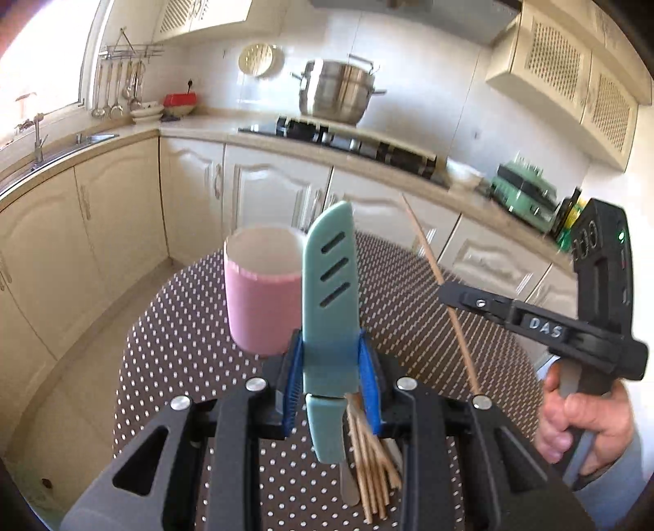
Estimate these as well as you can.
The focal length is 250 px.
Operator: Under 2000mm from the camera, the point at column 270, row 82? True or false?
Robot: True
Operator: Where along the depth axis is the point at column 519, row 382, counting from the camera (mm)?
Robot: Maybe 263mm.
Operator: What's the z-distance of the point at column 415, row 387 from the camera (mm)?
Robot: I'd estimate 76mm.
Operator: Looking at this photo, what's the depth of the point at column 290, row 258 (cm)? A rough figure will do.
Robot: 24cm.
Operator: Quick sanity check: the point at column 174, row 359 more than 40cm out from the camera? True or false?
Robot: False
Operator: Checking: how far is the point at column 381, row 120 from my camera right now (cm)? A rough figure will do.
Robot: It's about 107cm away.
